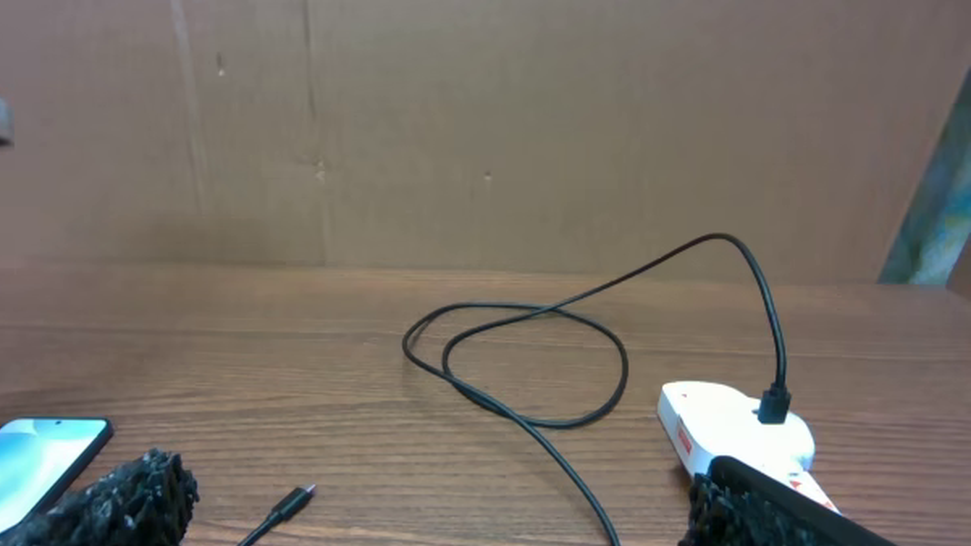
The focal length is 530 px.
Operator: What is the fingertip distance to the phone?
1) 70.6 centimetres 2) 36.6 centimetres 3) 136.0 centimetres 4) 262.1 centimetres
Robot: 2)
